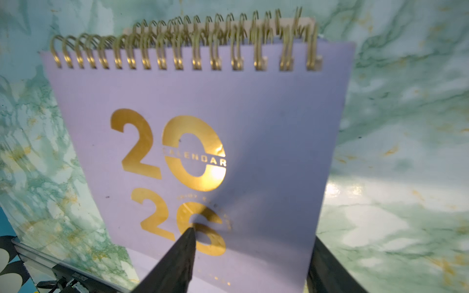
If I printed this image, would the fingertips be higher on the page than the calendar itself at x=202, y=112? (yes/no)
no

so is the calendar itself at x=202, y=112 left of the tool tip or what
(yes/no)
yes

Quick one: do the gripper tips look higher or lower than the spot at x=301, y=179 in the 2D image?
lower

